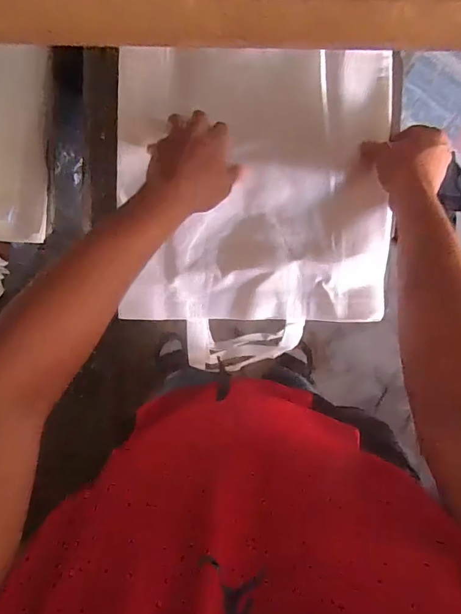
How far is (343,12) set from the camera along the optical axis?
0.509 ft

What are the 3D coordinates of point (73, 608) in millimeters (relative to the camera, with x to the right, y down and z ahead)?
(-74, 142, 180)

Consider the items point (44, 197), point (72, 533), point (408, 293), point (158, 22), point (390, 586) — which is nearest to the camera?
point (158, 22)

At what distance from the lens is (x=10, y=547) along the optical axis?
0.721 feet

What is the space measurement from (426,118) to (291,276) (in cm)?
36.5

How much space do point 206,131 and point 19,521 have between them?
40.8cm

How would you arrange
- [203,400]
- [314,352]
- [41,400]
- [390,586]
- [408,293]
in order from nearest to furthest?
[390,586], [41,400], [408,293], [203,400], [314,352]

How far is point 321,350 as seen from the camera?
54.55 inches

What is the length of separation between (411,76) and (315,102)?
24.4 centimetres

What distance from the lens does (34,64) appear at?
55.0 centimetres

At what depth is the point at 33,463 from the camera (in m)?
0.257

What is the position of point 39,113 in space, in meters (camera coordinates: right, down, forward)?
(-0.276, -0.279, 0.581)

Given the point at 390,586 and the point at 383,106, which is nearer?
the point at 390,586

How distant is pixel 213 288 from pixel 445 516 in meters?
0.345

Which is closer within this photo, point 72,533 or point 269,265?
point 72,533

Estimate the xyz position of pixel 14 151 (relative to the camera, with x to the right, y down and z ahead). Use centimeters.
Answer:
(-30.6, -22.0, 56.7)

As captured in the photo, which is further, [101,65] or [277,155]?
[101,65]

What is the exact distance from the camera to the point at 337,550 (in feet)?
0.794

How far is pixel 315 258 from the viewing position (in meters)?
0.517

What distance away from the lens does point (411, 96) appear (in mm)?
654

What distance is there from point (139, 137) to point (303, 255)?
0.255 m

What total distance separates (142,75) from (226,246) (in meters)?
0.228

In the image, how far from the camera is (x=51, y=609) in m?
0.178
